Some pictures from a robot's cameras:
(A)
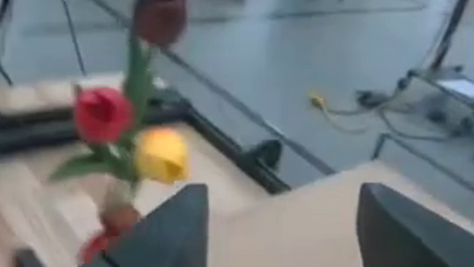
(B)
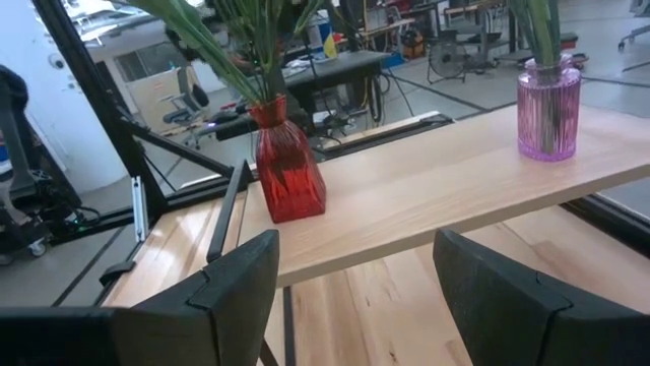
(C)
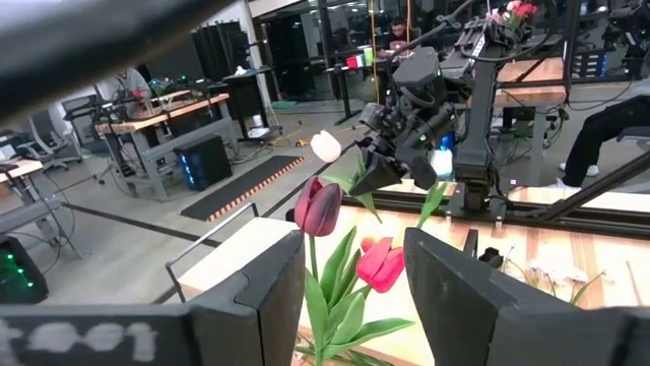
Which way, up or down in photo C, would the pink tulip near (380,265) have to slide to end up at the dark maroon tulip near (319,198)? up
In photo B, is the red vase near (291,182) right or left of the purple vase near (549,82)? left
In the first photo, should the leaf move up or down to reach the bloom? up
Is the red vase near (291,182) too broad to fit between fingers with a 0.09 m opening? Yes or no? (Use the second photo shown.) No.
